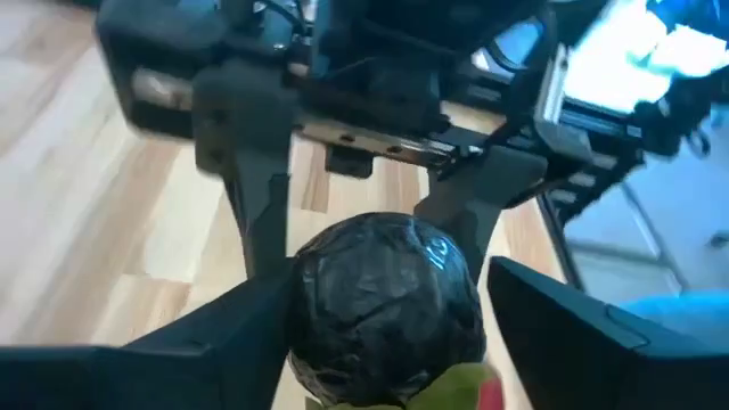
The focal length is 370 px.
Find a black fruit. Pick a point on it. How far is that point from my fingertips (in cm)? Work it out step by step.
Where the fingertips would meet: pixel (401, 273), depth ≈ 11.0 cm
Black fruit: pixel (382, 308), depth ≈ 9.1 cm
Ahead = object depth − fingertip depth = 9.1 − 11.0 = -1.9 cm
Right of the fingertips ≈ -0.6 cm
Down from the fingertips ≈ 0.5 cm
Distance = √(ahead² + right² + down²) = √((-1.9)² + (-0.6)² + 0.5²) = 2.1 cm
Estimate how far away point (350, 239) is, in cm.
10.2
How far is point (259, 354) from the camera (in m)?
0.073
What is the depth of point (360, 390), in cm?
9.1
